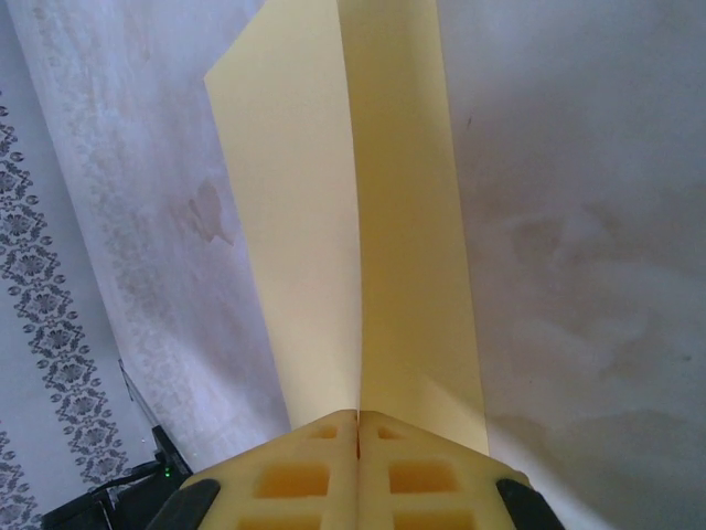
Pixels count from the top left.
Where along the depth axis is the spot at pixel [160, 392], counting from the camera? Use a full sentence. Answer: The distance between the lens and the spot at pixel [160, 392] is 46 centimeters.
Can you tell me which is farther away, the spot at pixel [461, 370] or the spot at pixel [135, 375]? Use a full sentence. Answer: Between the spot at pixel [461, 370] and the spot at pixel [135, 375], the one lying at greater depth is the spot at pixel [135, 375].
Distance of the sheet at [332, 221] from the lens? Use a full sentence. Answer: The sheet at [332, 221] has a depth from the camera of 11 centimeters.
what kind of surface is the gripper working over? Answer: A pale, whitish surface with faint blotchy stains or smudges.
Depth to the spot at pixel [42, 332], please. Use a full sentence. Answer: Along the camera's viewing axis, the spot at pixel [42, 332] is 63 centimeters out.
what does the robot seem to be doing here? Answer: It seems to be handling or folding a yellow sheet of paper or card that has a crease down it.
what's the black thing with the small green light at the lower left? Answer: It looks like a black electronic device with a cable, but its exact type isn't clear.
